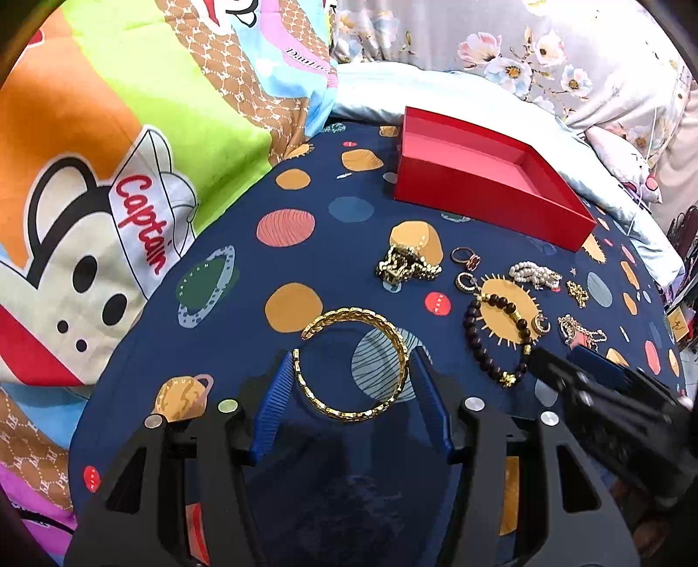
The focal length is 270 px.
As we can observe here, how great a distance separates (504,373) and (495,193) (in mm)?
167

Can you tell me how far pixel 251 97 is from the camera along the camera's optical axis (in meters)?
0.283

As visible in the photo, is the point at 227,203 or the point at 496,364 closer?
the point at 496,364

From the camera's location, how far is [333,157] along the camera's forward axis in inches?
12.18

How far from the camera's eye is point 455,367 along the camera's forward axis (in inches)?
5.91

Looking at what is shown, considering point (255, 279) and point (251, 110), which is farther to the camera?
point (251, 110)

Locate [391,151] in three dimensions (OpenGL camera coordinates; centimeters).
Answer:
(5.8, 18.0, -33.3)

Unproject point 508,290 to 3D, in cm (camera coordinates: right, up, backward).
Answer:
(13.2, -0.6, -19.5)

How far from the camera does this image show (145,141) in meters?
0.127

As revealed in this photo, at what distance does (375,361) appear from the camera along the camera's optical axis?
0.150 metres

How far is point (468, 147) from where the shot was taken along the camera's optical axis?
390 millimetres

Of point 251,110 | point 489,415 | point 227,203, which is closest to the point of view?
point 489,415

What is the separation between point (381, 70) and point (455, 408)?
1030 millimetres

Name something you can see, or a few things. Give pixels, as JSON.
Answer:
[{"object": "gold bangle", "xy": [349, 412]}, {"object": "cartoon quilt", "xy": [131, 152]}]

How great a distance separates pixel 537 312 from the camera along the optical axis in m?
0.184

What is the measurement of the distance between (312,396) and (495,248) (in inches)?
8.10

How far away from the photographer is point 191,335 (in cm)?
14.5

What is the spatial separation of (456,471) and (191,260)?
0.751ft
